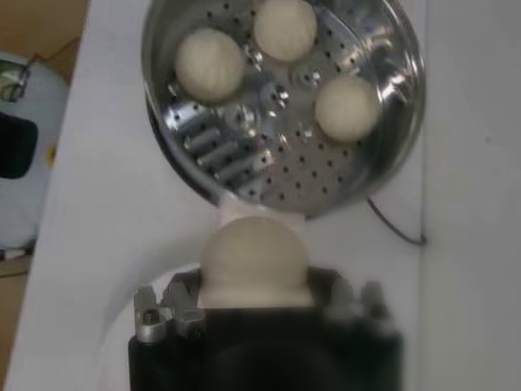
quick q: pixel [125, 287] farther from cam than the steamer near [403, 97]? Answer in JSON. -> {"estimate": true}
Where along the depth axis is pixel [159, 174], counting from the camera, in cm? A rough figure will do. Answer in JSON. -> {"estimate_cm": 52}
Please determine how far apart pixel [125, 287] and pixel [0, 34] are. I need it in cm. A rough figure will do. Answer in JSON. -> {"estimate_cm": 125}
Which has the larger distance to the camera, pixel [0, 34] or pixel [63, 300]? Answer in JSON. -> {"estimate": "pixel [0, 34]"}
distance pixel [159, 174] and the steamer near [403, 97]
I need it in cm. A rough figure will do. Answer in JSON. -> {"estimate_cm": 35}
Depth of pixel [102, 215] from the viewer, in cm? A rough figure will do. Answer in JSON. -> {"estimate_cm": 49}
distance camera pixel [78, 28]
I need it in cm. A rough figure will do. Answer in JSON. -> {"estimate_cm": 127}
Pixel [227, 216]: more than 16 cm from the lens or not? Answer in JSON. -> {"estimate": true}
